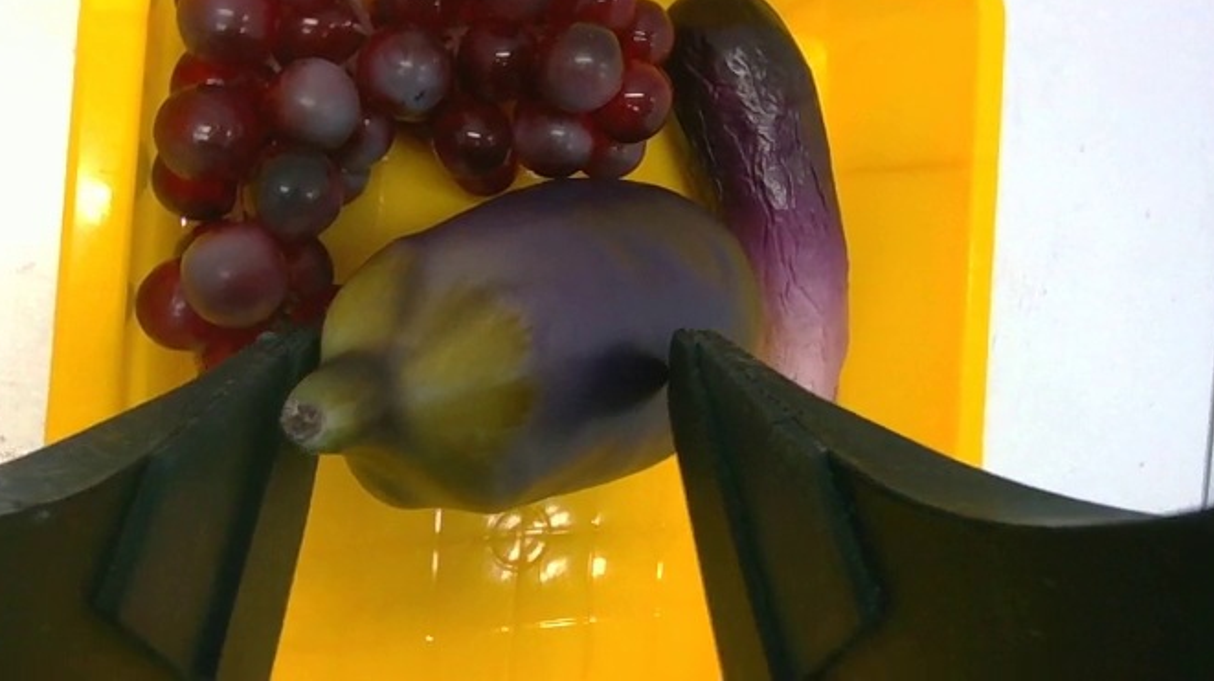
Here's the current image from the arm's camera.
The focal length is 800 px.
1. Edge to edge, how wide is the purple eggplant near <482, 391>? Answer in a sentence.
Measured across, the purple eggplant near <482, 391> comes to 5 centimeters.
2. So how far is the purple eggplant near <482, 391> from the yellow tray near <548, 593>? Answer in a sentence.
The distance separating the purple eggplant near <482, 391> and the yellow tray near <548, 593> is roughly 15 centimeters.
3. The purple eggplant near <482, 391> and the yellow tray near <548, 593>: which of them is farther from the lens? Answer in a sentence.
Comparing the purple eggplant near <482, 391> with the yellow tray near <548, 593>, the object at greater depth is the yellow tray.
